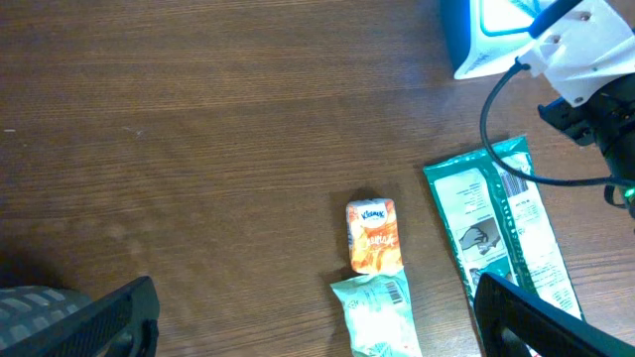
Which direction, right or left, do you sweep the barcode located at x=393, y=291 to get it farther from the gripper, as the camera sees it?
right
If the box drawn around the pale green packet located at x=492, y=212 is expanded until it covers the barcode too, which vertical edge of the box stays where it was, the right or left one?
right
